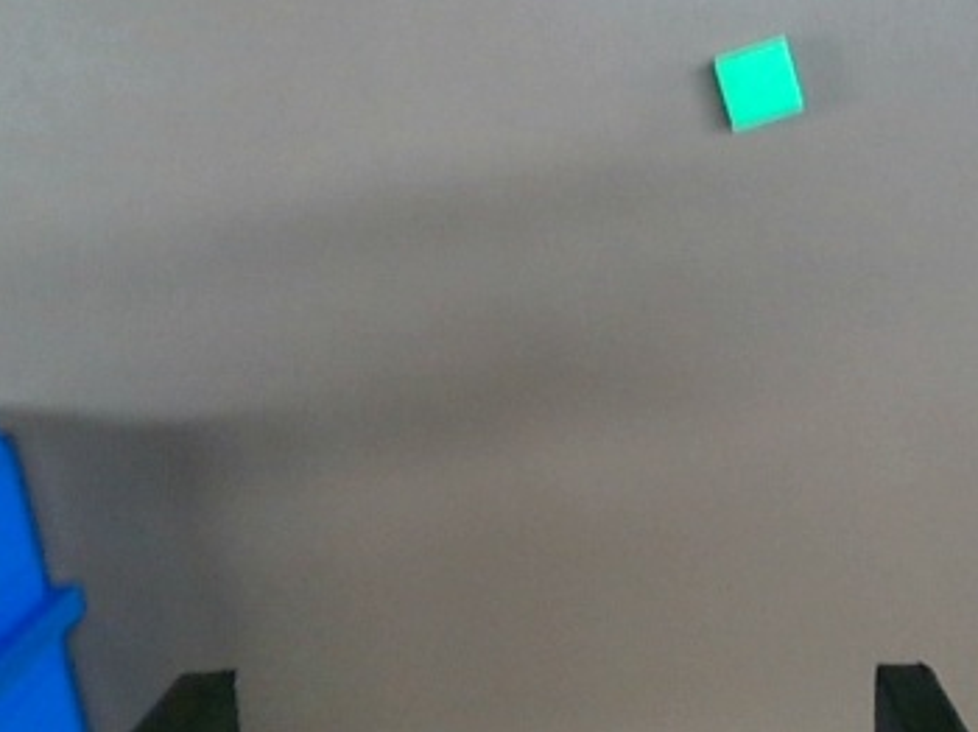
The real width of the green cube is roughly 39 millimetres.
